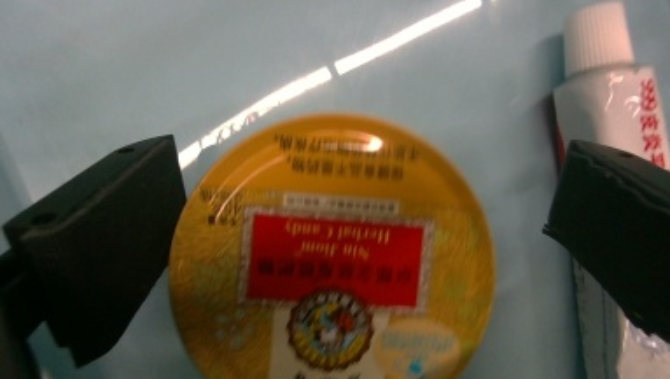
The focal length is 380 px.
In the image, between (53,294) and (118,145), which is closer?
(53,294)

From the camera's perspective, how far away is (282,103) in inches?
4.08

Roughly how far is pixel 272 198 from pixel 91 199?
3.1 cm

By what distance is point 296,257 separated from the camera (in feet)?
0.259

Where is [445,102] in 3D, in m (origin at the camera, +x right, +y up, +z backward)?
(0.031, 0.025, -0.106)

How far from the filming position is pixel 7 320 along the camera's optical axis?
0.159ft

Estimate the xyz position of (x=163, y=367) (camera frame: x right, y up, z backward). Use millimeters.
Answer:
(-46, -48, -102)

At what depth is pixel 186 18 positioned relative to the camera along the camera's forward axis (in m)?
0.102

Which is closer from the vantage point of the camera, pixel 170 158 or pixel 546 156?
pixel 170 158

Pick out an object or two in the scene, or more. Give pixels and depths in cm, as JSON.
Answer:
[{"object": "yellow tin", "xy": [335, 262], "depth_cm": 7.9}, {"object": "tube", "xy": [613, 109], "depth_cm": 9.0}]

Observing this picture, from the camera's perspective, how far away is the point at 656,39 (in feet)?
0.363

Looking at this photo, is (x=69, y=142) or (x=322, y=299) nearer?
(x=322, y=299)

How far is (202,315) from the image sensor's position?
7.8cm

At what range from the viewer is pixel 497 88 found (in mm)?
107

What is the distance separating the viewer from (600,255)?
0.075 meters

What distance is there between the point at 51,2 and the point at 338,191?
3.64 inches

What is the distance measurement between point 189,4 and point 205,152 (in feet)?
0.132

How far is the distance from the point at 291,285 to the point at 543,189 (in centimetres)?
7.8
